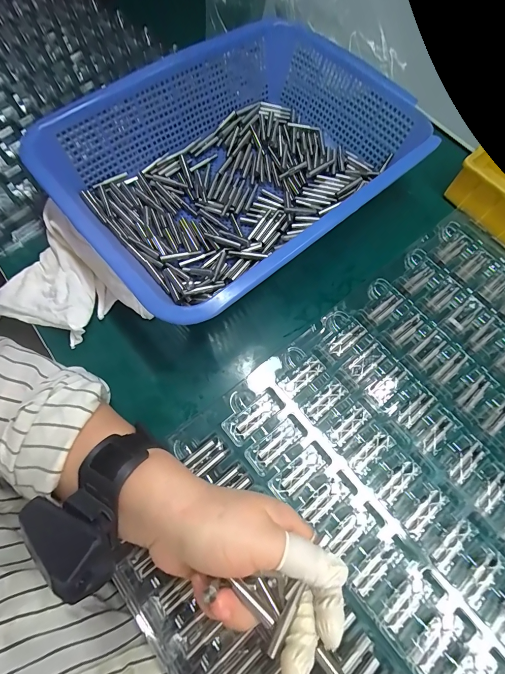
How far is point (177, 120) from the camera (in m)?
0.316
